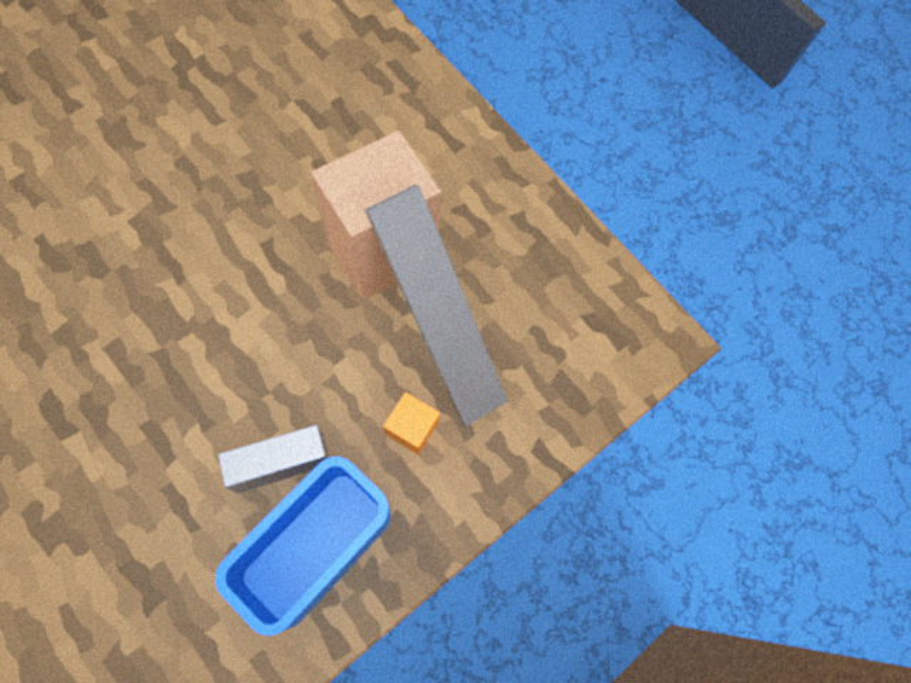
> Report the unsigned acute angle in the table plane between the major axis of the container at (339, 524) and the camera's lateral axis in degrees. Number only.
48
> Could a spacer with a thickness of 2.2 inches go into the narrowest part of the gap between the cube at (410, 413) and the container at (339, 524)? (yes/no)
No.
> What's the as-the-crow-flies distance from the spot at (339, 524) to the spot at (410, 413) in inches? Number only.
3.9
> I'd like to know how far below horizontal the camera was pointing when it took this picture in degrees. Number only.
70
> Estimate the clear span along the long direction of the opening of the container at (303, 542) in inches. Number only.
4.2
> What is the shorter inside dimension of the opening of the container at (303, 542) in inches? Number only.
1.9
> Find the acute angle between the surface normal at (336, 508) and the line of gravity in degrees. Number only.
0
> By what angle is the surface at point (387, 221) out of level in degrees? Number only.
41
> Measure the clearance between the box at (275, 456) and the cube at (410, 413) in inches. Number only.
1.8
